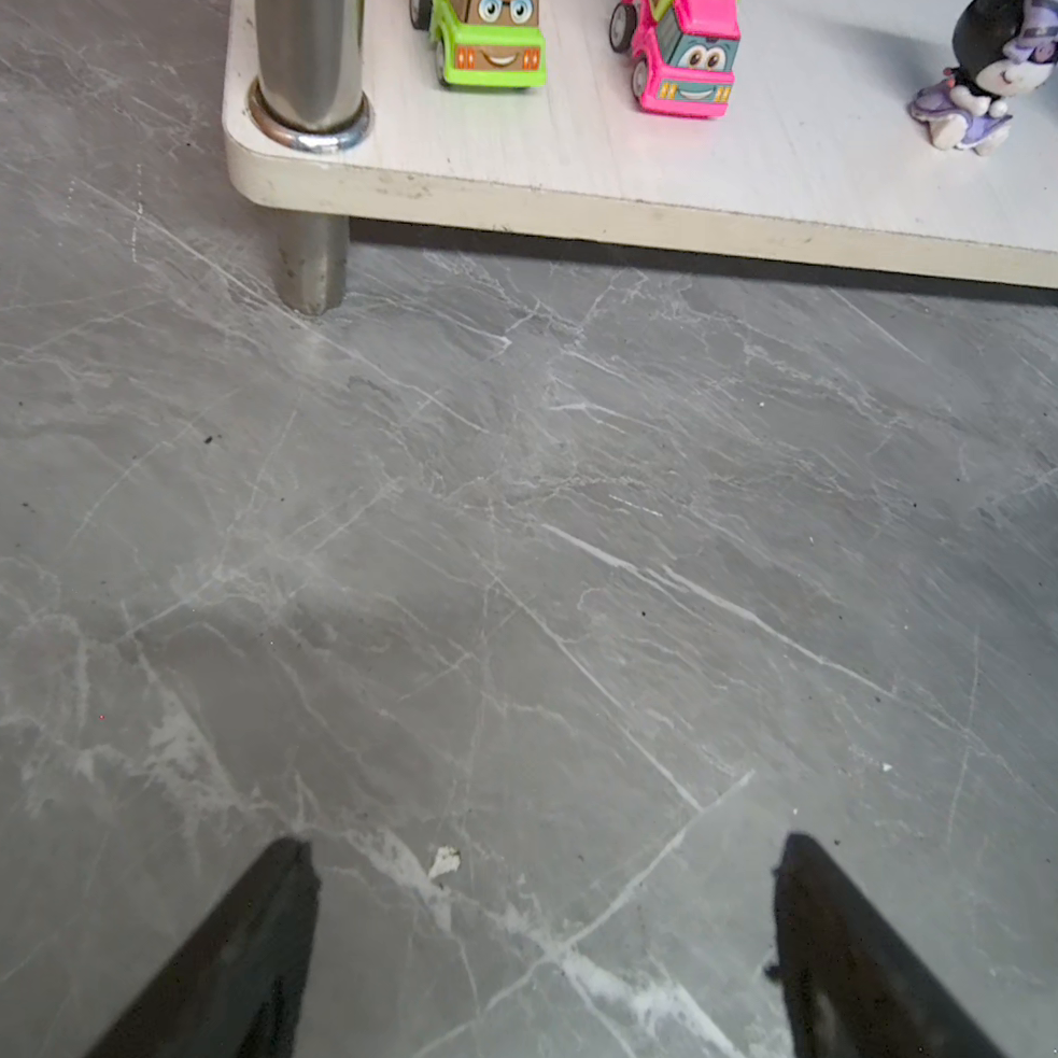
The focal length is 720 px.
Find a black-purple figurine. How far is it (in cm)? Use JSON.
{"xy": [1027, 26], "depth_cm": 23.0}
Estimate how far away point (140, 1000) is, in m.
0.065
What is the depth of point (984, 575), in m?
0.268
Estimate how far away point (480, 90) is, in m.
0.210
